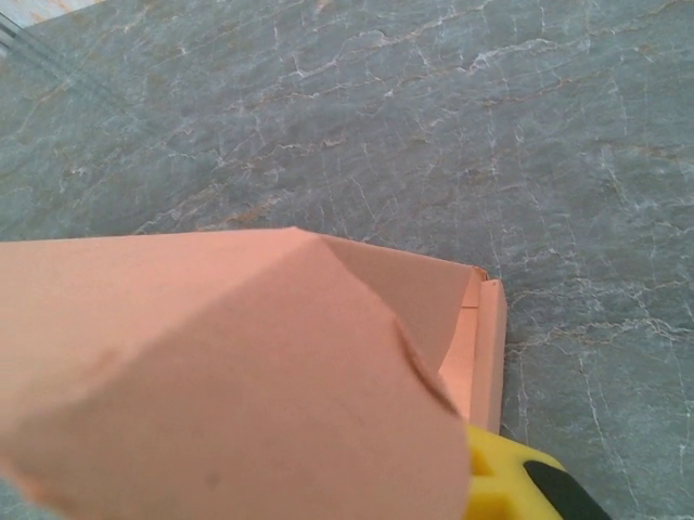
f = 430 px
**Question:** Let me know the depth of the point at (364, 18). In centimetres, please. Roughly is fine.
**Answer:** 28

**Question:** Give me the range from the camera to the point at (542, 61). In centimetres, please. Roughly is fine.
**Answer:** 21

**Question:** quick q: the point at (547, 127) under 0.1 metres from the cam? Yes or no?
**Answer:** no

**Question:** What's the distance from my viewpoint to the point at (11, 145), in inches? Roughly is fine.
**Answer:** 18

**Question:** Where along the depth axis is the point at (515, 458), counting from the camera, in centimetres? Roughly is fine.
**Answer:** 6

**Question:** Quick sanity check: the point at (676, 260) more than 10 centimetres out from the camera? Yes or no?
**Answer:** yes

